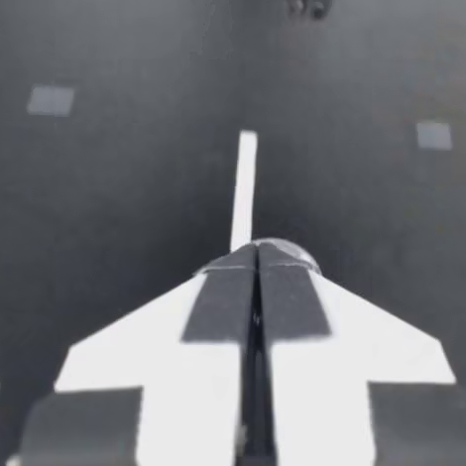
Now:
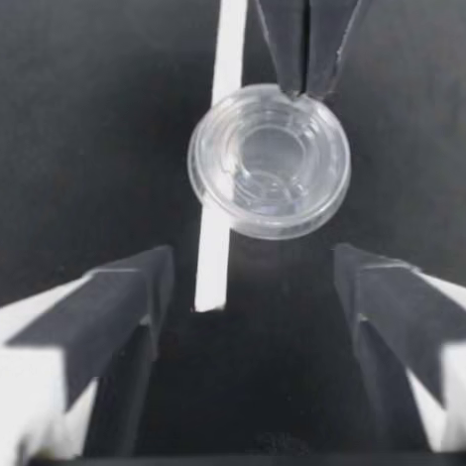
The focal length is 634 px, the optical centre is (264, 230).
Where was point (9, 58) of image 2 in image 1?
[93, 221]
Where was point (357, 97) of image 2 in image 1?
[331, 243]
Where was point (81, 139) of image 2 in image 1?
[142, 276]
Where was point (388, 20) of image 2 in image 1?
[351, 189]
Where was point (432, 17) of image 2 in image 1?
[383, 186]
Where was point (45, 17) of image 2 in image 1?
[116, 193]
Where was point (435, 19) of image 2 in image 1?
[385, 187]
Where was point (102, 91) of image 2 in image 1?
[156, 243]
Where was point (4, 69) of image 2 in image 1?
[89, 229]
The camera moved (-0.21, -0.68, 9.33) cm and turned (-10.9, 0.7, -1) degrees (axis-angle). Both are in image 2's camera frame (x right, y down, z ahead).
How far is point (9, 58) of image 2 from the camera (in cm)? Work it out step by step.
Match in image 1: (93, 221)
Lens distortion: small
Corrected for the turn = (93, 221) rotated by (10.9, -0.7, 1) degrees = (82, 95)
Parallax in x = 82 − 9 = 73 px
Pixels from centre = 82 − 264 = -182 px
Depth = (focal length × move right − pixels from centre × move ahead) / parallax = (634 × (-0.21) − (-182) × 9.33) / 73 = (-133.14 − (-1698.06)) / 73 = 1564.92 / 73 = 21.4 cm
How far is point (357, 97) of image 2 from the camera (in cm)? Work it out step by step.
Match in image 1: (331, 243)
Lens distortion: small
Corrected for the turn = (331, 243) rotated by (10.9, -0.7, 1) degrees = (325, 123)
Parallax in x = 325 − 357 = -32 px
Pixels from centre = 325 − 264 = 61 px
Depth = (focal length × move right − pixels from centre × move ahead) / parallax = (634 × (-0.21) − 61 × 9.33) / (-32) = (-133.14 − 569.13) / (-32) = -702.27 / (-32) = 21.9 cm
